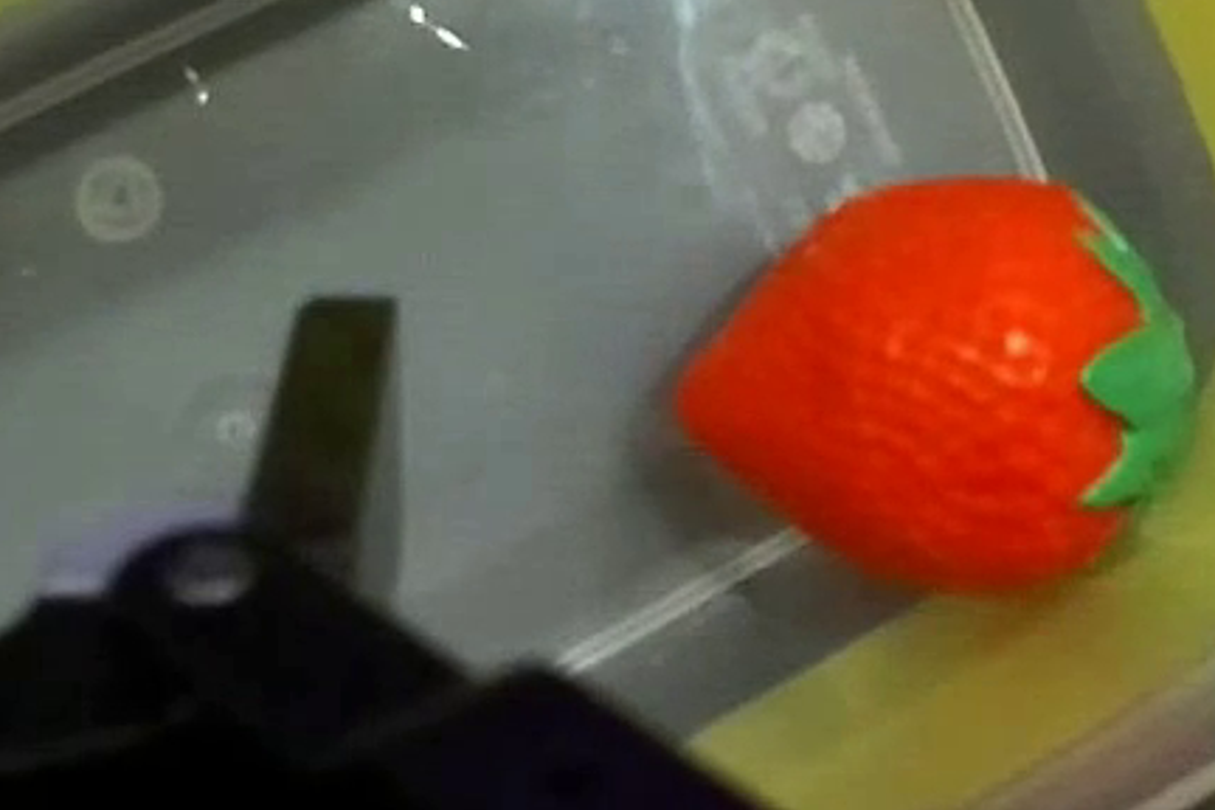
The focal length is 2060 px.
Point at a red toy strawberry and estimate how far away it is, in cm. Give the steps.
Location: (929, 386)
Endpoints: (797, 243), (1126, 525)
Span in pixels = sqrt((1126 - 797)^2 + (525 - 243)^2) = 433 px
Real span: about 4.2 cm
Depth = focal length * real span / span in pixels = 2060 * 4.2 / 433 = 20.0 cm
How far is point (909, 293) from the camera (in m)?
0.201
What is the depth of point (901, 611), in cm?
22.8
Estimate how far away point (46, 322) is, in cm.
22.4
